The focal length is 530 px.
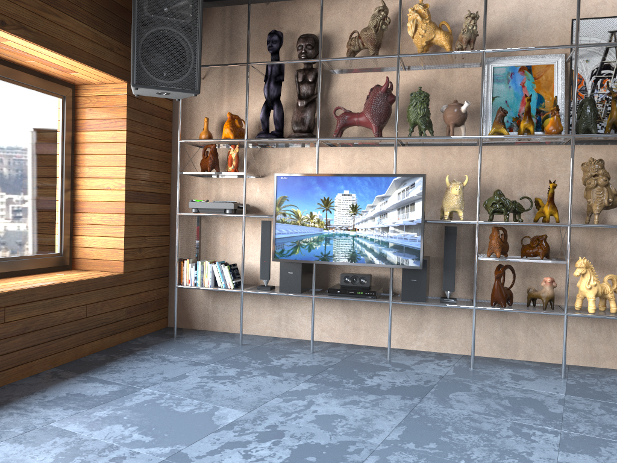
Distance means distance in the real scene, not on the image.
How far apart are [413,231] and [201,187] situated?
6.30ft

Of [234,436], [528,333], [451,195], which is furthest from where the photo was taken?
[528,333]

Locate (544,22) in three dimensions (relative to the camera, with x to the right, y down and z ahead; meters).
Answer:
(1.68, -1.48, 3.79)

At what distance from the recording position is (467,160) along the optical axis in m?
3.95

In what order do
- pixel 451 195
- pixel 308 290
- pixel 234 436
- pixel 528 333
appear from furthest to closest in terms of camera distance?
pixel 308 290, pixel 528 333, pixel 451 195, pixel 234 436

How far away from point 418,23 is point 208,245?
2402mm

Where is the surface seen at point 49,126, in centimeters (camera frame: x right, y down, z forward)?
(-188, -75, 388)

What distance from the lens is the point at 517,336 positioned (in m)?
3.87

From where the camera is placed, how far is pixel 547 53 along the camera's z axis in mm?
3789

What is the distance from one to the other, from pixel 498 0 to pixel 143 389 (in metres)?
3.55

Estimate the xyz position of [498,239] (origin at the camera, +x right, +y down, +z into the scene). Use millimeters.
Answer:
(1280, 62, 3597)

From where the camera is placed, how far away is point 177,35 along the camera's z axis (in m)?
3.56

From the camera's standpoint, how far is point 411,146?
4049 millimetres

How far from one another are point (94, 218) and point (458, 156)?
2.78m

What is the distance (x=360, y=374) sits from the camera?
341 centimetres

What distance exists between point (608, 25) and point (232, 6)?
2833 millimetres

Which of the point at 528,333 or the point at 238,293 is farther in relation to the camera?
the point at 238,293

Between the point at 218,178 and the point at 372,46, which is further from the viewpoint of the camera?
the point at 218,178

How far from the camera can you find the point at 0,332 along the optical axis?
2958 mm

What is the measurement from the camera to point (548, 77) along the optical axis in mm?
3765

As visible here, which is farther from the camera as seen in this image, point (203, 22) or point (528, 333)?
point (203, 22)

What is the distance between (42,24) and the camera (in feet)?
10.4

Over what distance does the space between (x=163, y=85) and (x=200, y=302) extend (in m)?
1.88
